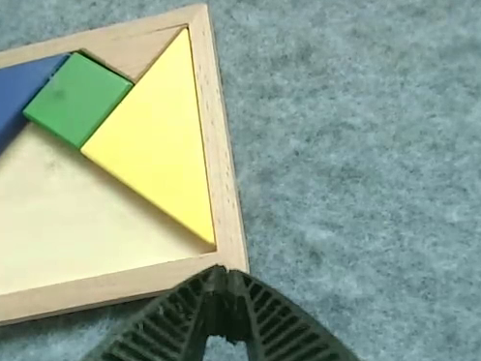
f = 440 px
Say the depth of the large yellow triangle seen at 160,148. Answer in m.
0.167 metres.

0.02 metres of clearance, enough for the green square seen at 76,97?
No.

Please report the distance between the lens and the green square seen at 76,97. Answer in m.
0.180 metres.

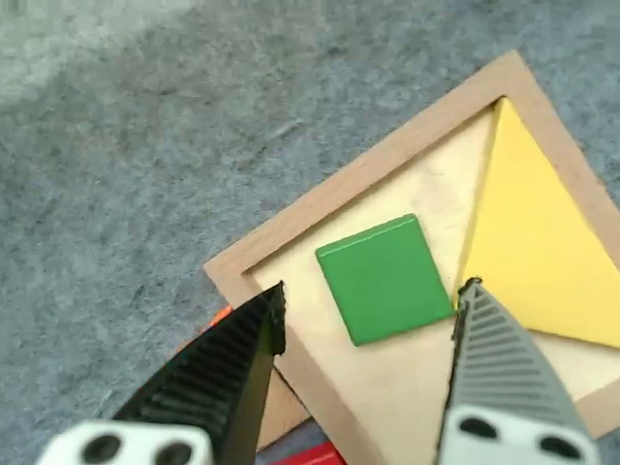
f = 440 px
Say the depth of the flat green square seen at 385,279. Answer in m.
0.142 metres.

0.06 metres of clearance, enough for the flat green square seen at 385,279?
Yes.

Please report the distance between the lens and the wooden tray seen at 387,156. Answer in m.
0.135 metres.

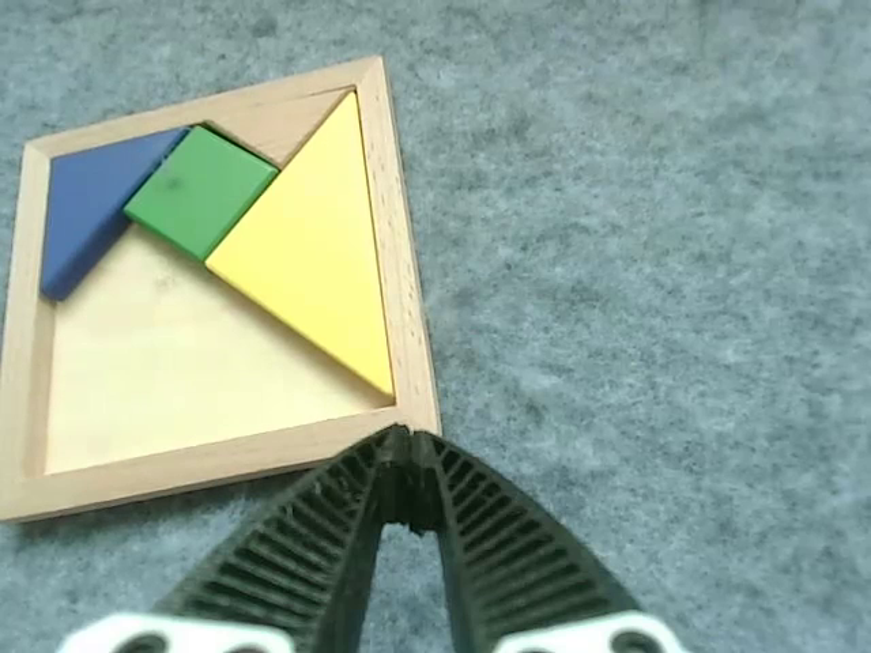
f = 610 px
Say the depth of the yellow triangle seen at 320,250. Answer in m.
0.167 metres.

Please report the distance between the lens and the green square seen at 202,191. Answer in m.
0.179 metres.

